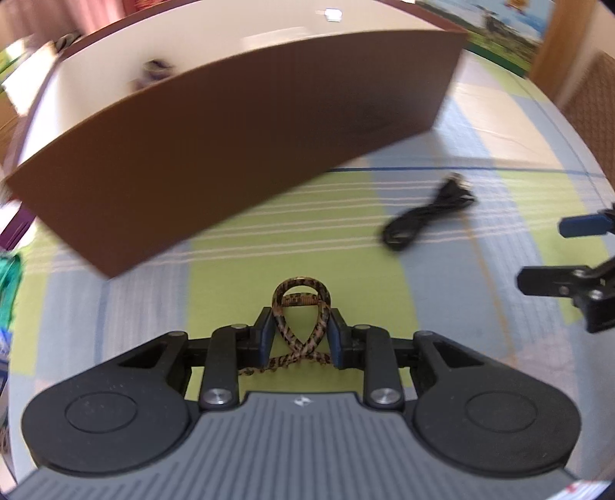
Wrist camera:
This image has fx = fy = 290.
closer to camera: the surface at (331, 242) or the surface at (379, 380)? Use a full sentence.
Weighing the surface at (331, 242) against the surface at (379, 380) for camera distance, the nearer is the surface at (379, 380).
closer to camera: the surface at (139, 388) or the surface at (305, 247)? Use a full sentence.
Weighing the surface at (139, 388) against the surface at (305, 247) for camera distance, the nearer is the surface at (139, 388).
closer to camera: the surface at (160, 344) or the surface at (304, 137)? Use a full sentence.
Weighing the surface at (160, 344) against the surface at (304, 137) for camera distance, the nearer is the surface at (160, 344).
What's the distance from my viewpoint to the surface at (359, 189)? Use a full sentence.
The surface at (359, 189) appears at a camera distance of 0.22 meters.
